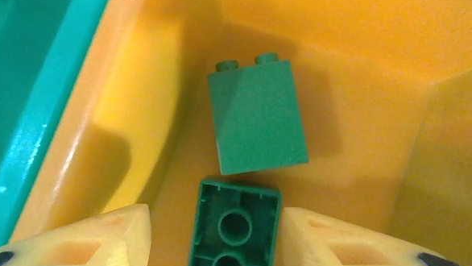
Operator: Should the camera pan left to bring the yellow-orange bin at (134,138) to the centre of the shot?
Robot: yes
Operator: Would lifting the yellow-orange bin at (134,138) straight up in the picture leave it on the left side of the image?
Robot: yes
